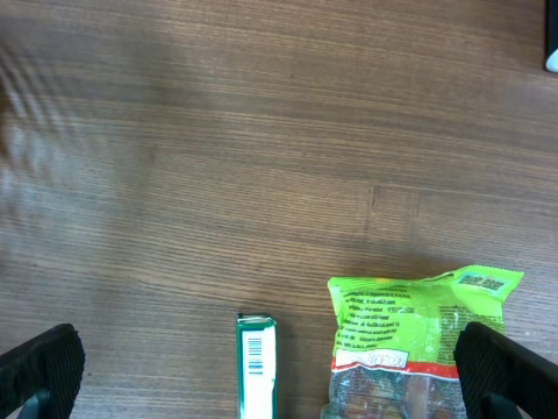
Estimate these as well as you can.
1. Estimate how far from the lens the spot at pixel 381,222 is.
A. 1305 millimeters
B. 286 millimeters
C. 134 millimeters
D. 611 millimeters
B. 286 millimeters
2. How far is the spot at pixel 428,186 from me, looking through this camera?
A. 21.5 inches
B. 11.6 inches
B. 11.6 inches
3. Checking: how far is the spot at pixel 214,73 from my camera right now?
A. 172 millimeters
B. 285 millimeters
B. 285 millimeters
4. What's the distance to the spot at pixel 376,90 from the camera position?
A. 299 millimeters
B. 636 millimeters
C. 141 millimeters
A. 299 millimeters
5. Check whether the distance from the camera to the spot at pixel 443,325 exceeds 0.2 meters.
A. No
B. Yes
B. Yes
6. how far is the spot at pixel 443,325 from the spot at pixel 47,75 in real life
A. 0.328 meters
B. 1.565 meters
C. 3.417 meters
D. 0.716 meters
A. 0.328 meters
